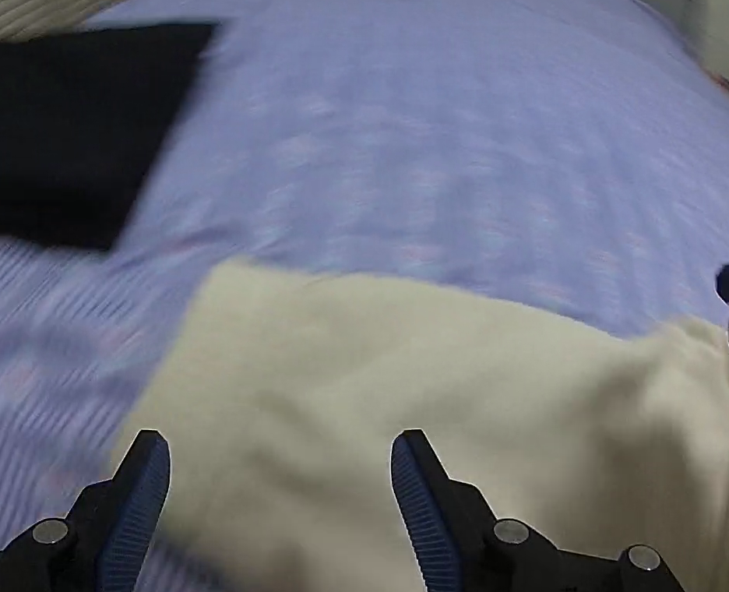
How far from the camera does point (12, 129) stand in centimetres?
28.4

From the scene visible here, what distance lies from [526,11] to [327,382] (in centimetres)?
105.4

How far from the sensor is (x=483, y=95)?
1.670 ft

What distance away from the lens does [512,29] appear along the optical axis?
0.759 metres

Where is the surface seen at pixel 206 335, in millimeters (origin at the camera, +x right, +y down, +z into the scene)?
(-84, 21, 244)

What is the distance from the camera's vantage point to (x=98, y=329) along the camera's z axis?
244mm

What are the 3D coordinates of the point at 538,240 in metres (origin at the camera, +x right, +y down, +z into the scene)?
(0.138, -0.044, 0.360)

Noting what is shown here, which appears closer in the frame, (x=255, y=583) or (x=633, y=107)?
(x=255, y=583)

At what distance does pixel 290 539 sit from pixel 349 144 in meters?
0.313

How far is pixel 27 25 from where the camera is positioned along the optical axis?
106.4 centimetres

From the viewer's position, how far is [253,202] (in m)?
0.331

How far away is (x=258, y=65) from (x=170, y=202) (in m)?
0.236

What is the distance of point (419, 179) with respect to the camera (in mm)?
379

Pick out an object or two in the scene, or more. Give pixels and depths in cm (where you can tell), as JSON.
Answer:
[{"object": "cream pants", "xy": [442, 397]}, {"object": "lilac striped bed", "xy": [442, 101], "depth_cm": 47.8}, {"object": "folded black garment", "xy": [29, 132], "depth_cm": 28.5}]

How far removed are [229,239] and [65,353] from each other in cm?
12.9

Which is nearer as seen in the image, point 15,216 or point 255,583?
point 255,583

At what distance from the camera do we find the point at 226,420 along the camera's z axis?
0.700 feet
